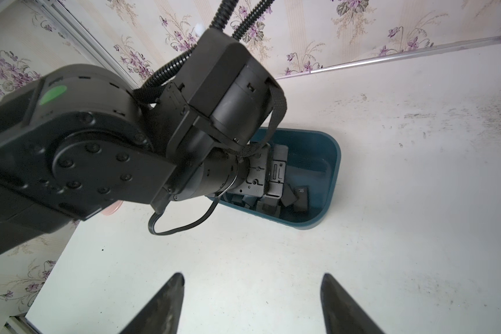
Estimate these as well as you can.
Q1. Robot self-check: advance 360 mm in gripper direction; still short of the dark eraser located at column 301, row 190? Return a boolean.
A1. False

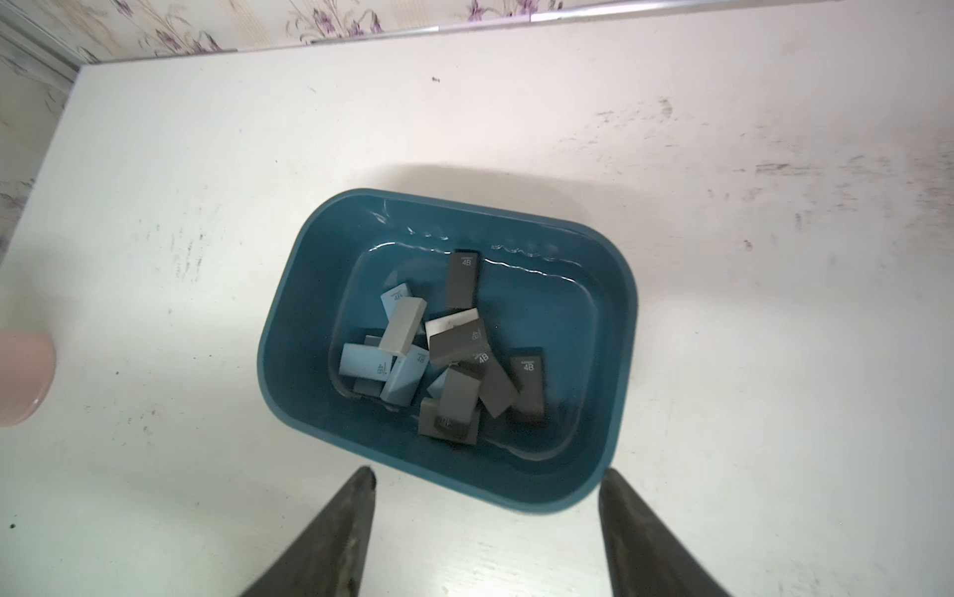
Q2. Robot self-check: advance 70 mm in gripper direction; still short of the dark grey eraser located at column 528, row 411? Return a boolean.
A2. True

